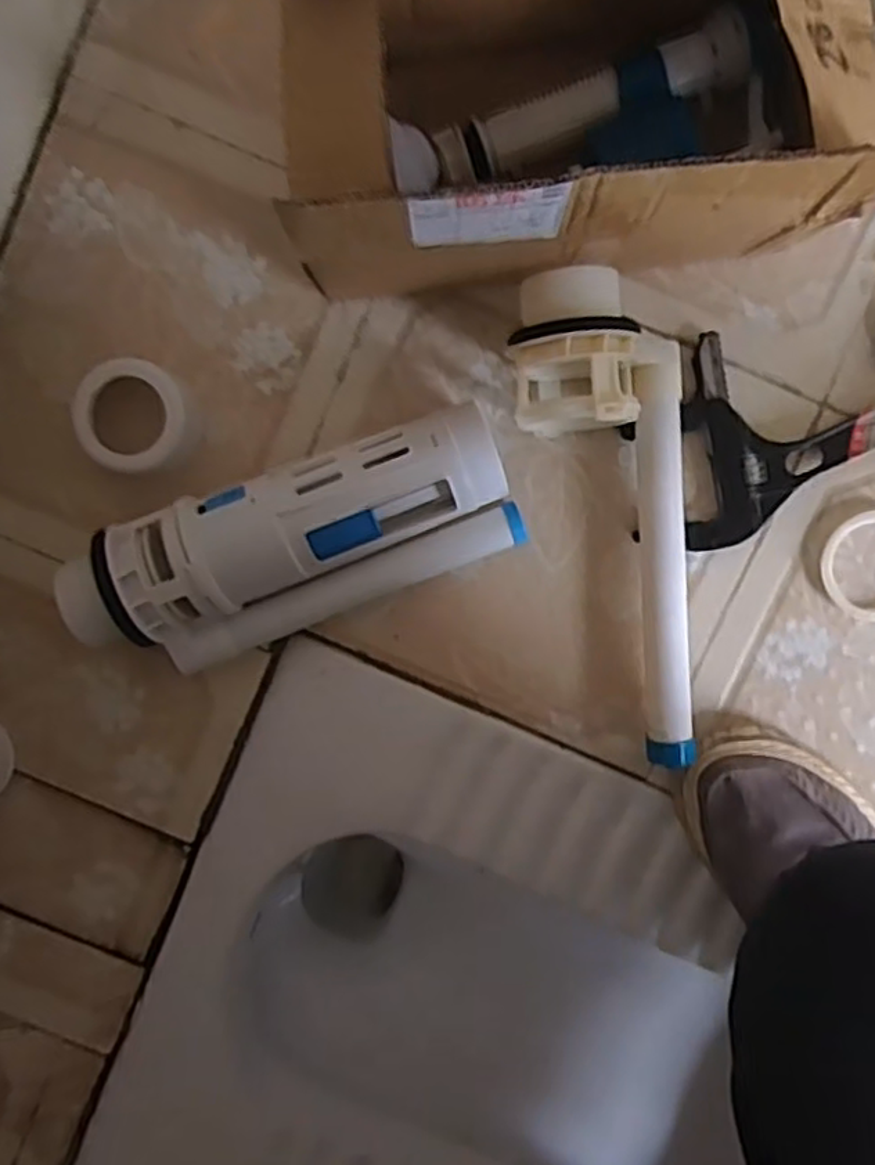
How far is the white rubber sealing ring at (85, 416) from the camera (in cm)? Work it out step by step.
Opposite edges: (71, 420), (194, 420)
True size ≈ 8.0 cm
Size in pixels = 194 - 71 = 123 px
Focal length ≈ 840 px
Depth = focal length × true size / size in pixels = 840 × 8.0 / 123 = 54.6 cm
